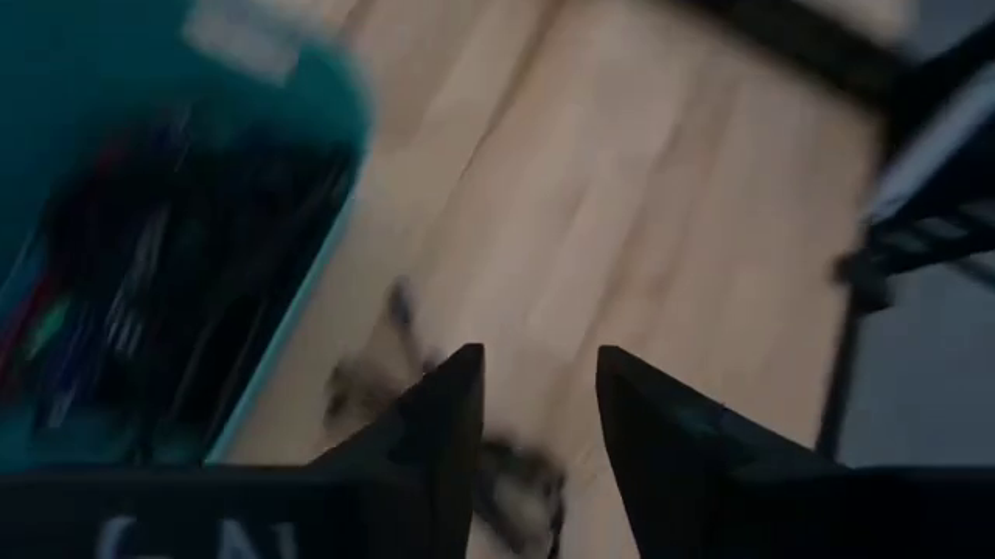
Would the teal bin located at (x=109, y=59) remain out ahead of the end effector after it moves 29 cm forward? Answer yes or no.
No.
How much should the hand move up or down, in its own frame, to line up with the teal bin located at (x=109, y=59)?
Up 7.7 cm.
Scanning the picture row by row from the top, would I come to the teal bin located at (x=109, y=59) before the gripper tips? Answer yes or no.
Yes.
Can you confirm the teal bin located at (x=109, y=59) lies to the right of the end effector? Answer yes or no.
No.
